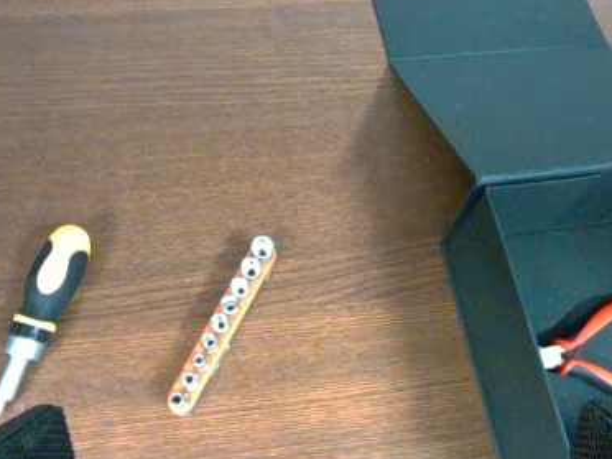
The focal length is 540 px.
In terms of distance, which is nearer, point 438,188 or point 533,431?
point 533,431

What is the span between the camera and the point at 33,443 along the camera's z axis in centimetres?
8.5

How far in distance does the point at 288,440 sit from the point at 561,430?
0.498ft

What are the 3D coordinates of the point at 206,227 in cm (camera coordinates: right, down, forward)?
(-6.8, -0.1, 37.3)

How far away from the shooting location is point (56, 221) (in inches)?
14.62

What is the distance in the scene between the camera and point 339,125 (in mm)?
417

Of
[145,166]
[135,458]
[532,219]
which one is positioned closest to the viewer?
[135,458]

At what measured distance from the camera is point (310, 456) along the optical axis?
0.312 meters

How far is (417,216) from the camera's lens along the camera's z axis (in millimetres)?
385

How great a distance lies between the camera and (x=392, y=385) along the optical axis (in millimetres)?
332

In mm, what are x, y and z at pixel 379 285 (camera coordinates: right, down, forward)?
(50, 38, 360)

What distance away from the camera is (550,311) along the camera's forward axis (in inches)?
14.03

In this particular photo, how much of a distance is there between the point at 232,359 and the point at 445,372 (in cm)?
13.5

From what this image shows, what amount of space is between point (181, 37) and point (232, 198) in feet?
0.523

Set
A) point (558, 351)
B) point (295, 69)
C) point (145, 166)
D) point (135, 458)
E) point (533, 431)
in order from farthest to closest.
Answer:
point (295, 69), point (145, 166), point (558, 351), point (135, 458), point (533, 431)

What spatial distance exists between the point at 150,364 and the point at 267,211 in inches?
5.05

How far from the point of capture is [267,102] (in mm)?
423

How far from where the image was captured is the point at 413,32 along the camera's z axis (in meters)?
0.462

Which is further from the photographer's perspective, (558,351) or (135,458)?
(558,351)

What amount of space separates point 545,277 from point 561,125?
104 millimetres

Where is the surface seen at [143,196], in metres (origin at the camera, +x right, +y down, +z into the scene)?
(-0.114, -0.023, 0.383)

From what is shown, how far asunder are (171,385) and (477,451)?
19.1 cm

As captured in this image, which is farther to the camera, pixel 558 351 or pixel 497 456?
pixel 558 351
